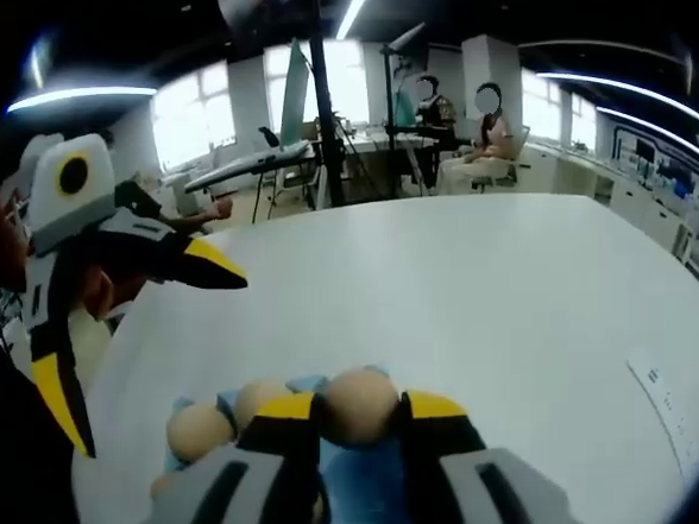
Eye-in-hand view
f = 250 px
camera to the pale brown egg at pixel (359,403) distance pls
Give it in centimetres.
10.0 centimetres.
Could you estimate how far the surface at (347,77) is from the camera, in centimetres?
Depth: 331.0 centimetres.
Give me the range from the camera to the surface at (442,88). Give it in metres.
Roughly 3.380 metres.
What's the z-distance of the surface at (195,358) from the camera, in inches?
About 7.4 inches.
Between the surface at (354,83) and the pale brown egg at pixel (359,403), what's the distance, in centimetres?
Around 447.0 centimetres, point to point.
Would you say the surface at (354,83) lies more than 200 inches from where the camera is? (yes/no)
no
